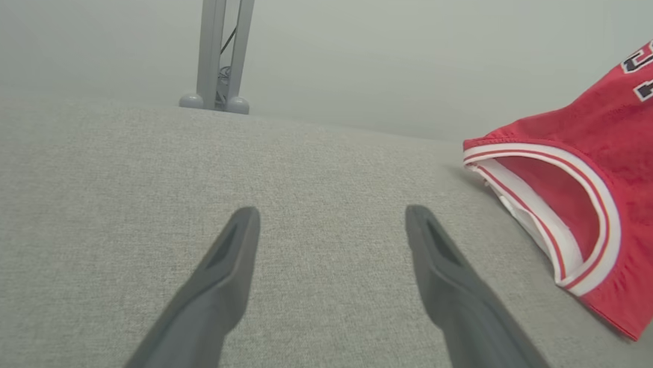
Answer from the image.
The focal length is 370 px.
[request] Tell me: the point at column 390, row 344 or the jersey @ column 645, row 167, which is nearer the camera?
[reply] The point at column 390, row 344 is closer to the camera.
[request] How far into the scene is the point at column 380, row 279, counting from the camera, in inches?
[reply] Its depth is about 8.9 in.
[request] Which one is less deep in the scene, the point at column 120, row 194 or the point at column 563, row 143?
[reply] The point at column 120, row 194.
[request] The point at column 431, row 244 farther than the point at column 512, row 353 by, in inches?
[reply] 1.0 in behind.
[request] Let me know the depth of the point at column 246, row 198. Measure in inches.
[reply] It's 10.0 in away.
